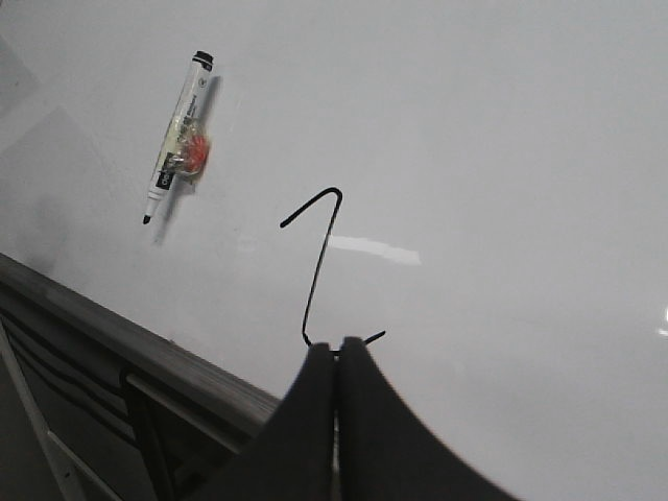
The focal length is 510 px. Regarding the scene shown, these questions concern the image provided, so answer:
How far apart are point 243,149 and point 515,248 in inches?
8.45

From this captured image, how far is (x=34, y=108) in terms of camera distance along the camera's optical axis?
61.7cm

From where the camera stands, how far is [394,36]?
310 mm

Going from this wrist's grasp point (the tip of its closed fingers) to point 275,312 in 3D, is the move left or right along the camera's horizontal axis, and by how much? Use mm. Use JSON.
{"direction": "left", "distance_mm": 42}

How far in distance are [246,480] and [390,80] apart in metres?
0.275

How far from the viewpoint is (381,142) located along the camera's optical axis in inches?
11.92

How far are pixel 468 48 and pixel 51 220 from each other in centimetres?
46.7

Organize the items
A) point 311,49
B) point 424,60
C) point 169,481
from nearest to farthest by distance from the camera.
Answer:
point 424,60 → point 311,49 → point 169,481

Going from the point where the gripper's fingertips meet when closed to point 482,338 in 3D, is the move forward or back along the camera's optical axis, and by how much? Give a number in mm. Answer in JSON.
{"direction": "forward", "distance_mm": 132}

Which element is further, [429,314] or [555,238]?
[429,314]

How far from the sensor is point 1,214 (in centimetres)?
62.8

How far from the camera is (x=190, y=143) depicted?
0.393 m

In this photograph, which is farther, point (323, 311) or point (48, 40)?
point (48, 40)

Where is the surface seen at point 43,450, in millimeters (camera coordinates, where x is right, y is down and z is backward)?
(-587, 419, -1024)

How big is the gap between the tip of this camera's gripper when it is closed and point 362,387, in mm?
28

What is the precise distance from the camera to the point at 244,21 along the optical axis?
40.1 cm

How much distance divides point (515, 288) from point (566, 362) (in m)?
0.039

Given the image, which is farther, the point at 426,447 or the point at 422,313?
the point at 422,313

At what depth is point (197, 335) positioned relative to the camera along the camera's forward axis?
1.228 ft

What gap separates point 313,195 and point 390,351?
0.111m

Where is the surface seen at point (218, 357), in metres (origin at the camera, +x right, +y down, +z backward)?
(-0.083, 0.082, -0.356)

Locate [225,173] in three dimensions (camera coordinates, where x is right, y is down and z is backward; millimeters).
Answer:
(-84, -49, -384)

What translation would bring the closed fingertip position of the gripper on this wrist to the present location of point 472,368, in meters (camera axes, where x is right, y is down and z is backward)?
(0.065, 0.031, -0.132)

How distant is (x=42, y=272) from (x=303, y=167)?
36.2 centimetres

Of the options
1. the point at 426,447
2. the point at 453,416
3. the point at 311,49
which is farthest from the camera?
the point at 311,49

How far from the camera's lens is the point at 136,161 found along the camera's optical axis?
46.5cm

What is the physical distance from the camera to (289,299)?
32.6 cm
